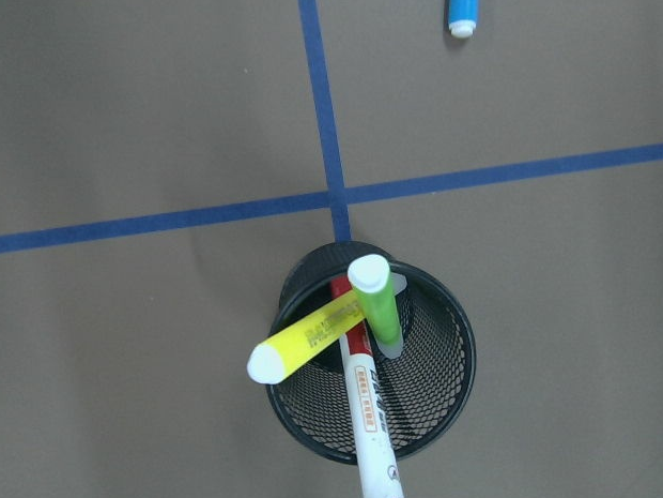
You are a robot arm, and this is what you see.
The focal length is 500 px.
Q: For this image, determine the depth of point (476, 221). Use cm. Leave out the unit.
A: 30.1
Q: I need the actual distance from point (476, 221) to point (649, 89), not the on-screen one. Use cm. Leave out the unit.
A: 13.0
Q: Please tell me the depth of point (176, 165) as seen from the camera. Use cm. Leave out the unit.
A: 28.6
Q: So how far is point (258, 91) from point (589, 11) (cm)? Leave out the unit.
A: 19.9
